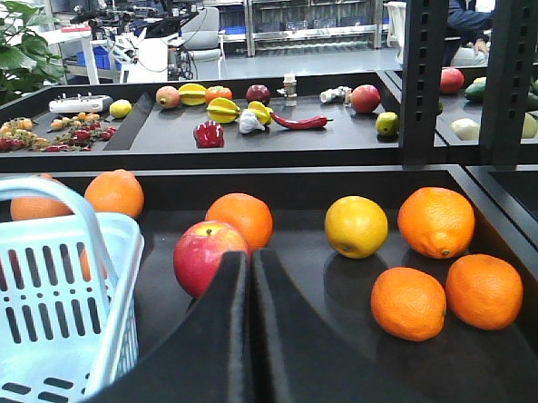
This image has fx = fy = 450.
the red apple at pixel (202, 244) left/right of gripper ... left
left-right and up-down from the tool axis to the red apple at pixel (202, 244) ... left 5.9 cm, down 20.3 cm
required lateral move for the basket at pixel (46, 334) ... left
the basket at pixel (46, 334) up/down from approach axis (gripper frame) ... down 26.4 cm
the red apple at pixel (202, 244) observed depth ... 53.8 cm
